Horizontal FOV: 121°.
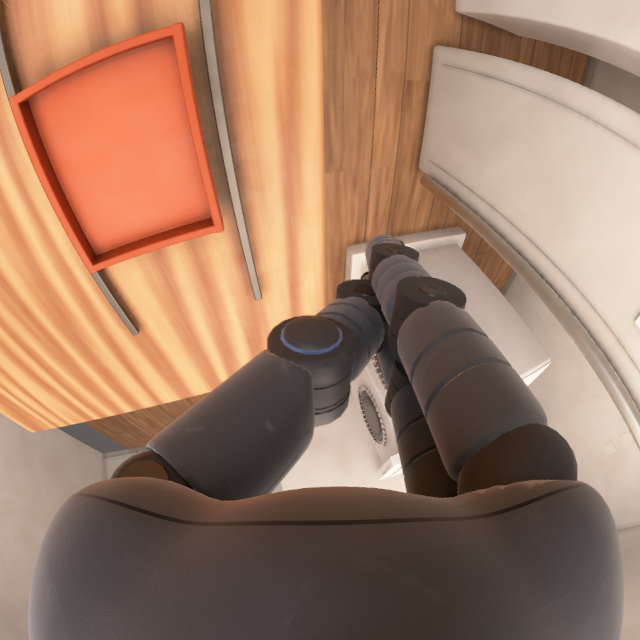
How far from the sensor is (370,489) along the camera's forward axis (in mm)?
38

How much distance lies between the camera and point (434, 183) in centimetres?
113.2

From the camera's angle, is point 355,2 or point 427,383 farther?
point 355,2

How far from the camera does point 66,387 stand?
0.38m

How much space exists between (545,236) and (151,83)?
3.240ft

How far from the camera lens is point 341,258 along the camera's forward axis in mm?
1555

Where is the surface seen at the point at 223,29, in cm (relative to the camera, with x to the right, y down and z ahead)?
(-7.5, -22.4, 15.0)

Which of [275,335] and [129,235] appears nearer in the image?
[275,335]

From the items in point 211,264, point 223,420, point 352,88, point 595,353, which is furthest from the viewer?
point 352,88

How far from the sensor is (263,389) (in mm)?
70

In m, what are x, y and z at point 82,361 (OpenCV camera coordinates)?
(-0.354, 0.062, 0.354)

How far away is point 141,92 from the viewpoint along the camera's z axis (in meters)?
0.15

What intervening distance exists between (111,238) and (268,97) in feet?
0.61

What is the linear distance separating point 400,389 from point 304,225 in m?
0.26

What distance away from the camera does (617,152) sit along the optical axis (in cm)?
38.9

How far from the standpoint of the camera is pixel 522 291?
7.234 feet

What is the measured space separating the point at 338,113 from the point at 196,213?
39.79 inches

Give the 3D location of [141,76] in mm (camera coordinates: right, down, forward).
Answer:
(-126, -172, 139)

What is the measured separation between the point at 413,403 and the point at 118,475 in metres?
0.09

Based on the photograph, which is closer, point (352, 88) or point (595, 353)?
point (595, 353)

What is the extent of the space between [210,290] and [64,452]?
2820 mm

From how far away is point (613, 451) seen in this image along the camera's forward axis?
4.526 ft

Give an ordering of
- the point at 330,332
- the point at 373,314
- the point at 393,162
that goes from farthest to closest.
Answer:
the point at 393,162 → the point at 373,314 → the point at 330,332
